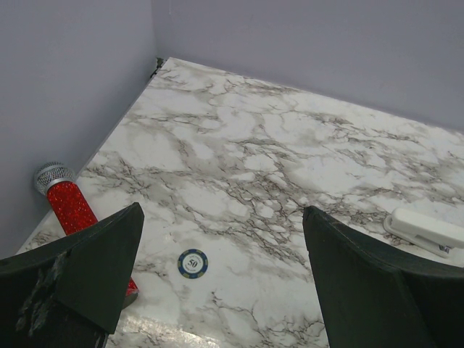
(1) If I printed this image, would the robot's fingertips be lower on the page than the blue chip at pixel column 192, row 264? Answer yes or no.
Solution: No
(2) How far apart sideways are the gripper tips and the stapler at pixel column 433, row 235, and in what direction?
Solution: Right by 29.6 cm
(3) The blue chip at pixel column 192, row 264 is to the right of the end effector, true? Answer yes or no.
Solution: No
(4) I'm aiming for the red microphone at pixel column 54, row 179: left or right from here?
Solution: Left
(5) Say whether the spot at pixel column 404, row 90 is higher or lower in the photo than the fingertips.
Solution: Higher
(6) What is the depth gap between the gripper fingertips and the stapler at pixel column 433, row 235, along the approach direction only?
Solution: 11.5 cm
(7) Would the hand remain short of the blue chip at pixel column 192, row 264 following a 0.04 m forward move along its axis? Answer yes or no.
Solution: Yes
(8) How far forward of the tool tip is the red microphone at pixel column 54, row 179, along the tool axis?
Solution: 15.9 cm
